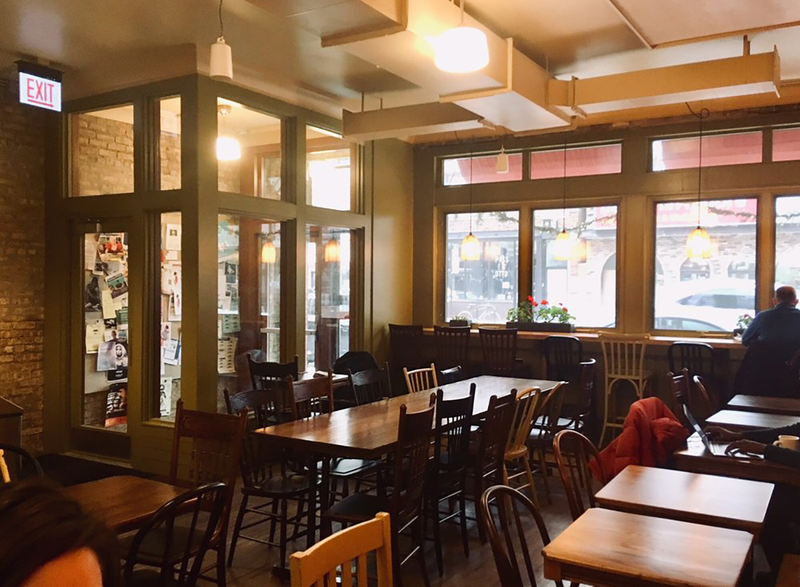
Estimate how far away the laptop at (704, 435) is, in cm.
328.3
